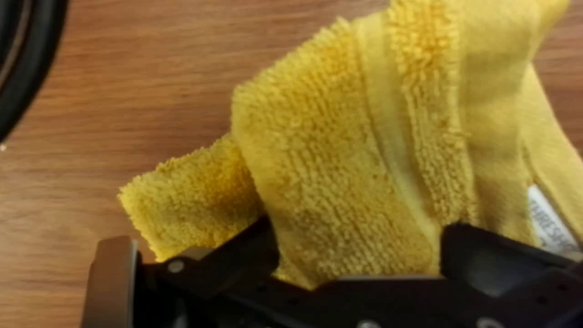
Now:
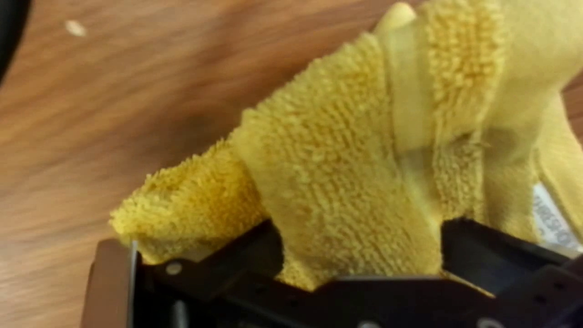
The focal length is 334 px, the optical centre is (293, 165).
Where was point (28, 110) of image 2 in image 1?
out of view
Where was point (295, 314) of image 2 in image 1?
on the gripper
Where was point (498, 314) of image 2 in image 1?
on the gripper
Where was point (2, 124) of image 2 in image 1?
out of view
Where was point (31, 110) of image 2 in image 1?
out of view
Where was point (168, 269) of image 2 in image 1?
on the gripper
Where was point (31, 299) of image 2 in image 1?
out of view
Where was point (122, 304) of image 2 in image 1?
on the gripper
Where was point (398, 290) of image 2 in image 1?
on the gripper
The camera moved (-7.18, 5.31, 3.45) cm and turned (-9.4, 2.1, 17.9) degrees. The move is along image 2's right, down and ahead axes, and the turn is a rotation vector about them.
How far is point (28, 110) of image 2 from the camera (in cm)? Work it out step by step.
In image 1: out of view, so can't triangulate
Depth by eye: about 13.0 cm
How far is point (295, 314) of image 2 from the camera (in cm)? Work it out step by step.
In image 1: it moves with the camera, so can't triangulate
Depth by eye: about 7.5 cm
